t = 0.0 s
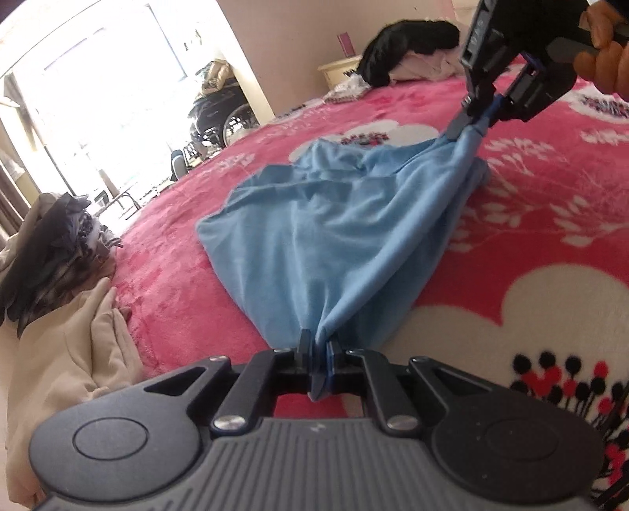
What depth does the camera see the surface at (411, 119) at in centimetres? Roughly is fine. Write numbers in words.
forty-one centimetres

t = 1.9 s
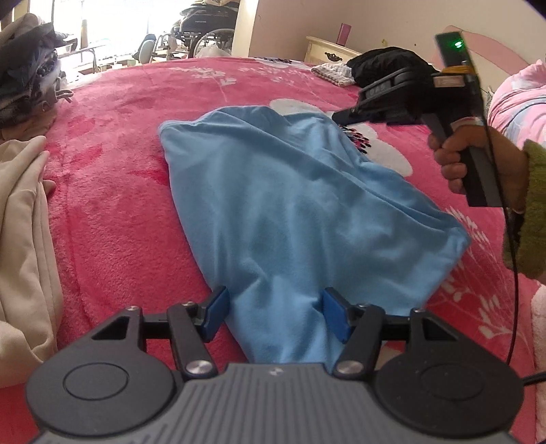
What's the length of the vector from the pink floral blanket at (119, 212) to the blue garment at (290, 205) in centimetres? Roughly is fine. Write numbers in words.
fourteen centimetres

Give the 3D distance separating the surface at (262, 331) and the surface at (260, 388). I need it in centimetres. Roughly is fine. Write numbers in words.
nine centimetres

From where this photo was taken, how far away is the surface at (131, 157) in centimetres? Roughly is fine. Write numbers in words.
twenty-three centimetres

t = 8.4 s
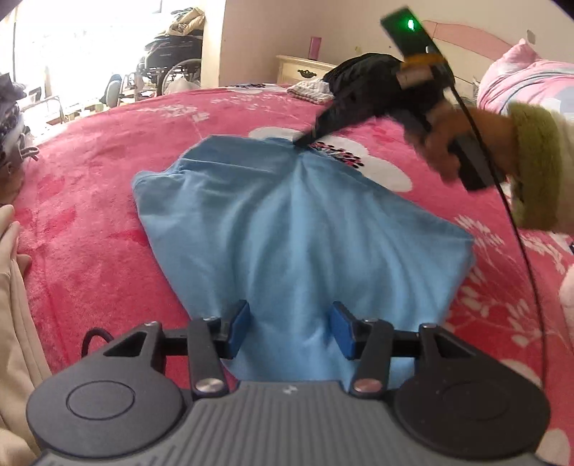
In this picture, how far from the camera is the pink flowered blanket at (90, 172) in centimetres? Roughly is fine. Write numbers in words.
twenty-seven centimetres

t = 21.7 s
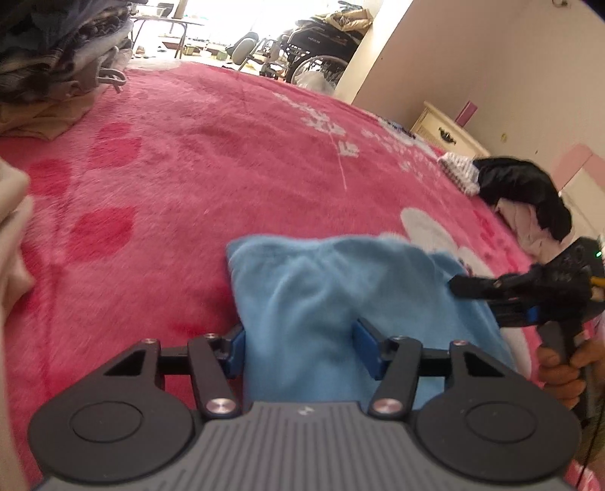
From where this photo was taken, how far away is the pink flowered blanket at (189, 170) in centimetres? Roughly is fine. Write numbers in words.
twenty-one centimetres

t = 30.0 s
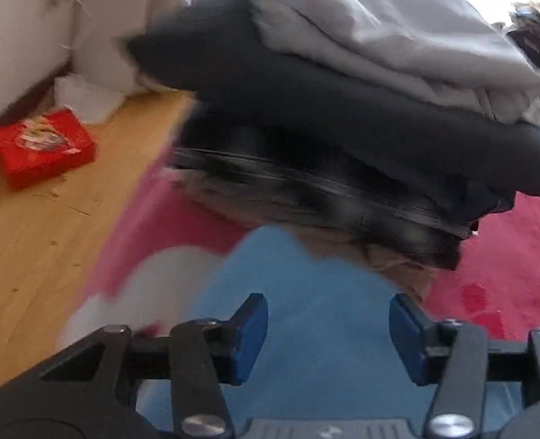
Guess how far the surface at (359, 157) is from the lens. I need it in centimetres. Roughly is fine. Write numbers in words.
twenty-eight centimetres

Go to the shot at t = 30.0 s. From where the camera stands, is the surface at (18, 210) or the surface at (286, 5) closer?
the surface at (286, 5)

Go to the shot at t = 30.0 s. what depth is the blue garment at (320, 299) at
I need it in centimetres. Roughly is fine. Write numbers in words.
twenty-two centimetres

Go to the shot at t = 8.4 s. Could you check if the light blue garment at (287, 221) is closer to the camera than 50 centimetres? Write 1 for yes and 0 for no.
1

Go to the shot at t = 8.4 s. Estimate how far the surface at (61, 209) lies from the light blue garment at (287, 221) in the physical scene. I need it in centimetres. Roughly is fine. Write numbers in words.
twenty-five centimetres

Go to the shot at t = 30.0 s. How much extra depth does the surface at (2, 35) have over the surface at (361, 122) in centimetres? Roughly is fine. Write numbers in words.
fifty-nine centimetres

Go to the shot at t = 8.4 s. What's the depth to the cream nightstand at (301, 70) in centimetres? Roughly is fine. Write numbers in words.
one hundred thirty-four centimetres

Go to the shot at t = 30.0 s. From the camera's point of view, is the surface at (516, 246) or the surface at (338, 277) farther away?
the surface at (516, 246)

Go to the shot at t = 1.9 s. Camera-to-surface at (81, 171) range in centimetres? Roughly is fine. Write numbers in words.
twenty centimetres

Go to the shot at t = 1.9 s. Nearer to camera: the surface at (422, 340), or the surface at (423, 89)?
the surface at (422, 340)

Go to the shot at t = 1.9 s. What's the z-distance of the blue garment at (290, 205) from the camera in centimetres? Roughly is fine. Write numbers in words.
nineteen centimetres

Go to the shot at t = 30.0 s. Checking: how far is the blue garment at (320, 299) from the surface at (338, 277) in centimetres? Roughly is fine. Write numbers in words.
two centimetres

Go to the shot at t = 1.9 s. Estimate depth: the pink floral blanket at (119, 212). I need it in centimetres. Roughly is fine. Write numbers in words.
eighteen centimetres

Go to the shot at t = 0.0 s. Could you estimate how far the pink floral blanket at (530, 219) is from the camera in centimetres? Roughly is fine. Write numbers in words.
seventeen centimetres

